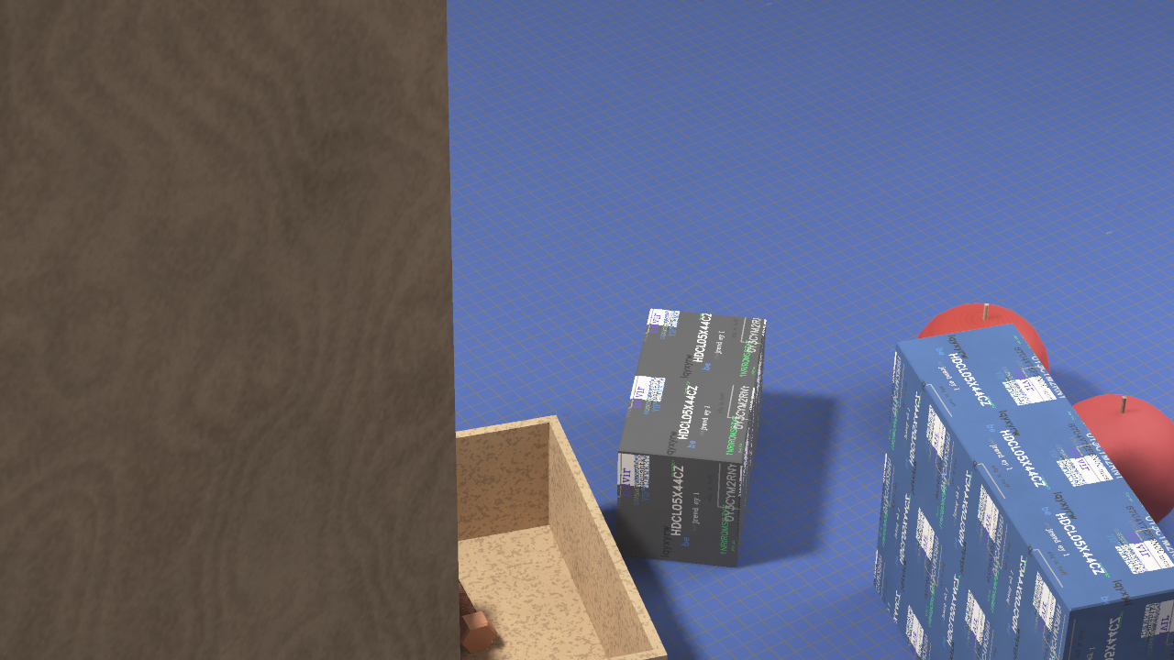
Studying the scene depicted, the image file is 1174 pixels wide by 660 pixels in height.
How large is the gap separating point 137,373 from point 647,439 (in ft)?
2.572

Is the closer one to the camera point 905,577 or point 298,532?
point 298,532

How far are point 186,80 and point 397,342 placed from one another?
14.2 centimetres

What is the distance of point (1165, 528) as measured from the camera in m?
1.538

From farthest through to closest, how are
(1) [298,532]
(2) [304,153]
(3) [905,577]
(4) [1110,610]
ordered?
(3) [905,577]
(4) [1110,610]
(1) [298,532]
(2) [304,153]

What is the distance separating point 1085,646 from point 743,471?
10.98 inches

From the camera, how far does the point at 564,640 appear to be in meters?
1.453

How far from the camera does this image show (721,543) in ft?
4.912

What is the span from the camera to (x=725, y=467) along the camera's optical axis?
1.467m

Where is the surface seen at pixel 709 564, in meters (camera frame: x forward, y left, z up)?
(1.507, -0.067, -0.129)

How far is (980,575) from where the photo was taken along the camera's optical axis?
133.5 centimetres

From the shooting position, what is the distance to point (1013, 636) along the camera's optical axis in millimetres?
1305

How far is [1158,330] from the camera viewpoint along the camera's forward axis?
169.4 centimetres

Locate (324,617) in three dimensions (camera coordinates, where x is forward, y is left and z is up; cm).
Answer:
(82.4, 7.9, -8.6)

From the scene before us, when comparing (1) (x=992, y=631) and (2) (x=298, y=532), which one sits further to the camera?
(1) (x=992, y=631)

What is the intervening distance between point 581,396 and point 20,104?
100.6cm

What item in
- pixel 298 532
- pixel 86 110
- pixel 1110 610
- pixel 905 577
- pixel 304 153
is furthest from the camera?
pixel 905 577

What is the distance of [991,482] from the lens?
1308 mm

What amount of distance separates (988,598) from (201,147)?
72.0 cm

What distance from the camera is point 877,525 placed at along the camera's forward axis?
1.537 metres

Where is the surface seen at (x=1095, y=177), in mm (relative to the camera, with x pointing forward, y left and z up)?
(1837, -340, 102)

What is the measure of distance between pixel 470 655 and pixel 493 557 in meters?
0.080

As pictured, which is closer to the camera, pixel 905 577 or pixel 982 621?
pixel 982 621
